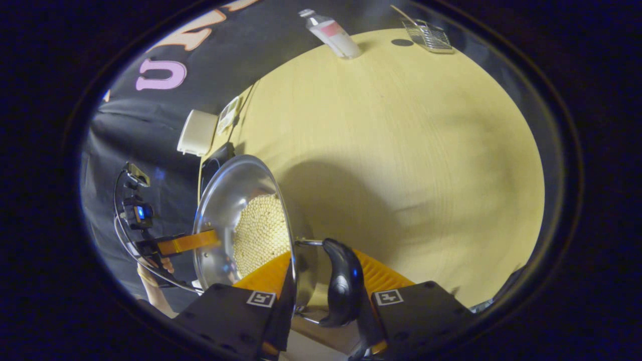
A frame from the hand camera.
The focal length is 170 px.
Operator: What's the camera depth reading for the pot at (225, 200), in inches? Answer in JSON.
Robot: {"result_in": 10}
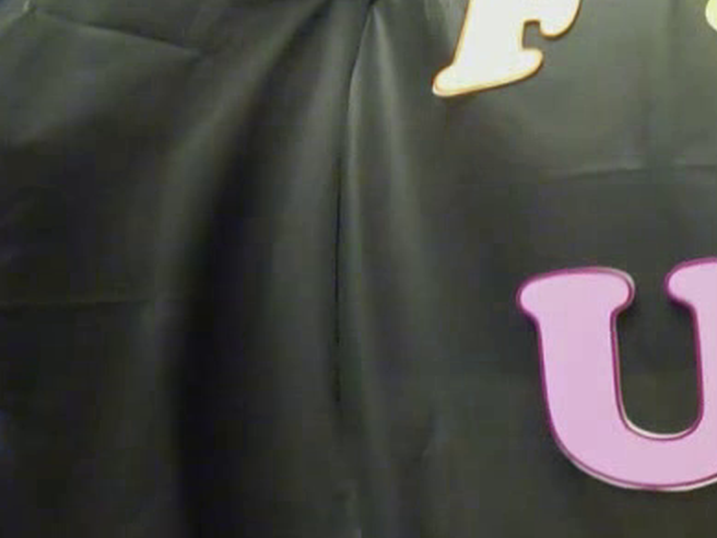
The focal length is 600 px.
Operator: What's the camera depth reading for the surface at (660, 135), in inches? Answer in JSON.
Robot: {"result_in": 24}
